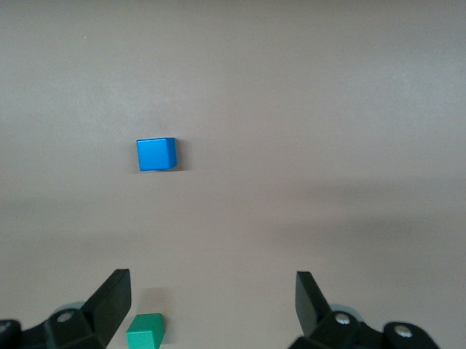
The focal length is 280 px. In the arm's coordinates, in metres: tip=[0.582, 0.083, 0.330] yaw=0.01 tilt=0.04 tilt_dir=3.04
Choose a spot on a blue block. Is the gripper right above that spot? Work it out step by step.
Blue block: pixel (156, 152)
Where the gripper would land: (235, 188)
Error right in the image ≈ -0.122 m
Error up in the image ≈ 0.066 m
Image right, in the arm's axes = (cos(yaw), sin(yaw)) = (cos(0.01), sin(0.01)) = (1.000, 0.010)
Image up, in the arm's axes = (-sin(yaw), cos(yaw)) = (-0.010, 1.000)
Move = error right × image right + error up × image up = -0.122 × (1.000, 0.010) + 0.066 × (-0.010, 1.000) = (-0.123, 0.065) m
New position = tip + move = (0.582, 0.083) + (-0.123, 0.065) = (0.459, 0.148) m
Distance to move = √((-0.123)² + 0.065²) = 0.139 m
Lined up (within 0.02 m)? 0.139 ≥ 0.02, so no
